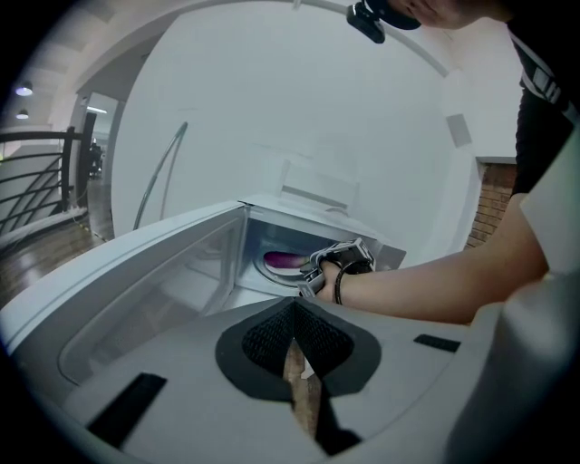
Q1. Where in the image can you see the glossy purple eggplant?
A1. 288,261

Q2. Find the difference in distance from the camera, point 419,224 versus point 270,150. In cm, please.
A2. 11.4 cm.

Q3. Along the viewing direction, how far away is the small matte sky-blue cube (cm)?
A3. I don't see any small matte sky-blue cube in this image.

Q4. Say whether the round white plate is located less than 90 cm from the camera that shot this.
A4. Yes.

